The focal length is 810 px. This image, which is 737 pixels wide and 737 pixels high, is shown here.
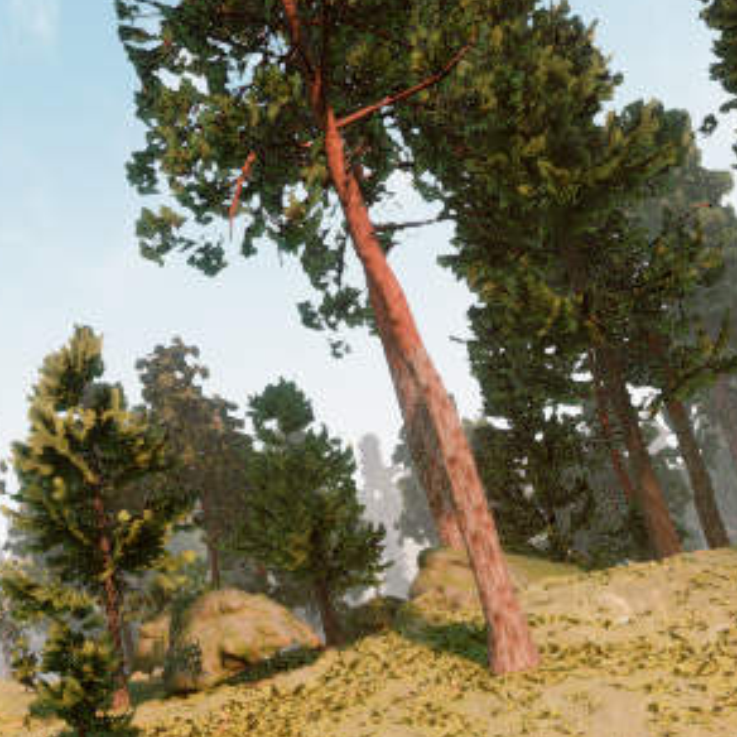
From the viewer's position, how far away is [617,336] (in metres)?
70.9

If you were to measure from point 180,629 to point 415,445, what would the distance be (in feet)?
61.9

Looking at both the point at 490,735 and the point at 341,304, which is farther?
the point at 341,304

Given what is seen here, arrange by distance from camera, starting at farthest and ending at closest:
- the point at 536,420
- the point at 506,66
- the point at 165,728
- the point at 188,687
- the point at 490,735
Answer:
the point at 536,420, the point at 506,66, the point at 188,687, the point at 165,728, the point at 490,735

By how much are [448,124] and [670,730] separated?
4466cm

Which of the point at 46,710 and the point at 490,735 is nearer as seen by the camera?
the point at 490,735

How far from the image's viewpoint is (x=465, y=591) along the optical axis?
41.5 m

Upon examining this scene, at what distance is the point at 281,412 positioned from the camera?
5493cm

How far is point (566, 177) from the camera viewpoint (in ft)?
167

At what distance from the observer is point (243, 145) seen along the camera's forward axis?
3137cm

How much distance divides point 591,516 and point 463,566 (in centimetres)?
2080

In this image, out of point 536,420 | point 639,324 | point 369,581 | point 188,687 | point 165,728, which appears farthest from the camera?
point 639,324

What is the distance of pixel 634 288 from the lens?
2060 inches

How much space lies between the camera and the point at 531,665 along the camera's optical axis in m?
27.9

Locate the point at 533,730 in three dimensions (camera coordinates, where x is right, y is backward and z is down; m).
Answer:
(4.65, -23.83, 10.66)

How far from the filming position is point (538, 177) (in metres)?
56.2

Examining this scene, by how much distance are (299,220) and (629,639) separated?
64.9ft

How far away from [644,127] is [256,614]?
38181 millimetres

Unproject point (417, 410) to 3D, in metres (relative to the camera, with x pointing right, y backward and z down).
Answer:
(2.50, -49.14, 2.71)

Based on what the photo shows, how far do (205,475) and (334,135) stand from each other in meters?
41.2

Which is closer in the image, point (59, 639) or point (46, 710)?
point (59, 639)

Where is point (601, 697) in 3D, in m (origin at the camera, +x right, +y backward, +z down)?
(6.72, -24.77, 9.92)

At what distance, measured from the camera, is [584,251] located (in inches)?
2366
